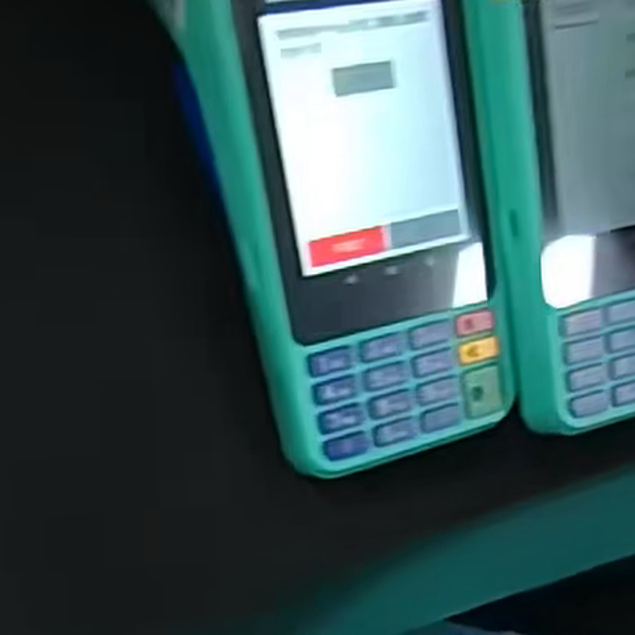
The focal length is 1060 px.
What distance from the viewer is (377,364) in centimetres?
29.9

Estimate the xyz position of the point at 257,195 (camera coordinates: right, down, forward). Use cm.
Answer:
(-1.5, -3.1, 28.2)

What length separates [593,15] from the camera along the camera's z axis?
294 millimetres

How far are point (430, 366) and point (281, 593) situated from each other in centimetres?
9.1

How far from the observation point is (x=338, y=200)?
0.955ft

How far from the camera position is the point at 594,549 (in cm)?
35.0

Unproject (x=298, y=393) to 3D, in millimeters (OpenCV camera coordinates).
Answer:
(-5, 21, 290)

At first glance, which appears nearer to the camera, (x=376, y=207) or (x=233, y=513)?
(x=376, y=207)

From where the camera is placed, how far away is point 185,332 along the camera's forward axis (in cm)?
32.2

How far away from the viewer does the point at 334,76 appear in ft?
0.94

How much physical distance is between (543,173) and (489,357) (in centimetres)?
5.5

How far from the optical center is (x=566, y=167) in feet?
0.99

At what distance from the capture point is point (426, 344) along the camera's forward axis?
30.5 centimetres

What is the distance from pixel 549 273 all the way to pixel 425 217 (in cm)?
4.0

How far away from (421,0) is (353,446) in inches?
4.77

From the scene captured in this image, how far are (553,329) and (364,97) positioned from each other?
0.08 metres

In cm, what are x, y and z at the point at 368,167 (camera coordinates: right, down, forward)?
(1.4, -4.0, 29.3)

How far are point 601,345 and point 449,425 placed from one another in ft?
0.17

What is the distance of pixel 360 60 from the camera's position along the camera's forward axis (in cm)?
28.8

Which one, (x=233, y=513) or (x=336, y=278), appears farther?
(x=233, y=513)
